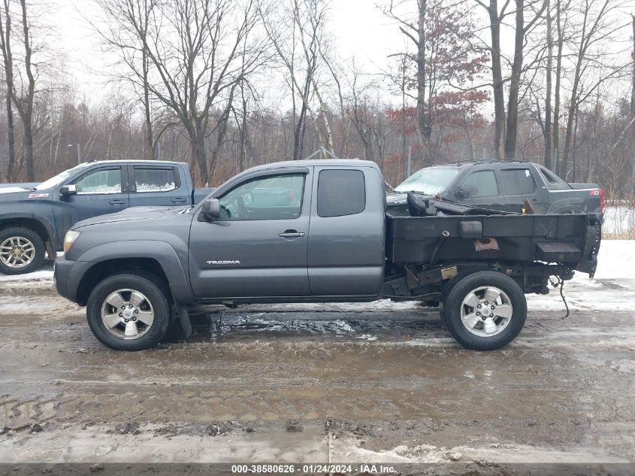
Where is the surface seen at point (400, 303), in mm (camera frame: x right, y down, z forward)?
(1169, 916, 7059)

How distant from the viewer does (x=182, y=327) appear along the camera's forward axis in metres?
5.51

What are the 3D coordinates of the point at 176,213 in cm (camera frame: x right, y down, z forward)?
(-149, -25, 533)

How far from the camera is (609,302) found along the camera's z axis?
705 centimetres

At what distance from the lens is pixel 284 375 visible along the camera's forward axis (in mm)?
4535

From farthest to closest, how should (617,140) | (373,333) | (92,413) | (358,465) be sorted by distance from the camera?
(617,140), (373,333), (92,413), (358,465)

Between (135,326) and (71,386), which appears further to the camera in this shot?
(135,326)

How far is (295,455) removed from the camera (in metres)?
3.28

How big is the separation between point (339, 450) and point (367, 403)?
72cm

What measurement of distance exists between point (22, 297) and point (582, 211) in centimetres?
977

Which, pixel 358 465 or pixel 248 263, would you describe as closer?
pixel 358 465

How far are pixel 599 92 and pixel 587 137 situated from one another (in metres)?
3.49

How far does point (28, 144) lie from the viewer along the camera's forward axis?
1958 cm

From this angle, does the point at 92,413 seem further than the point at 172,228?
No

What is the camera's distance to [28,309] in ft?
22.0

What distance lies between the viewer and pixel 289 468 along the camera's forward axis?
10.3 feet

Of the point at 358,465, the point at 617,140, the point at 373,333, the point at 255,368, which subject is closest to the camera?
the point at 358,465

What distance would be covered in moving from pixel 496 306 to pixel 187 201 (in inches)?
245

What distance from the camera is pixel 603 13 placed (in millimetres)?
19781

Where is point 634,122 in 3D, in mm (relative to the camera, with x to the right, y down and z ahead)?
(16351, -5967, 25969)

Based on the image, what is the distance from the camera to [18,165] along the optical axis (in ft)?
86.6

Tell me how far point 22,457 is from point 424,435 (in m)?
2.66

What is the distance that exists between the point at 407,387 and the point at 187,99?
18.9 meters
